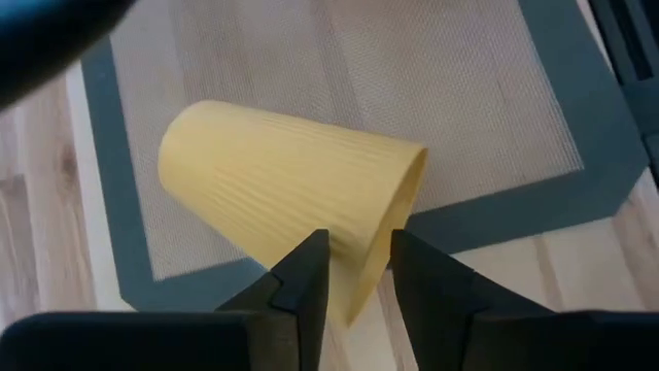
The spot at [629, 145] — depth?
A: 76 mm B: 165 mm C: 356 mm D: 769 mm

B

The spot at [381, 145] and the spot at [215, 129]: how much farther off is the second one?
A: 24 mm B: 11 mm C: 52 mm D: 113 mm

A

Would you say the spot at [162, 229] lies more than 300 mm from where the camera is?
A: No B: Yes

A

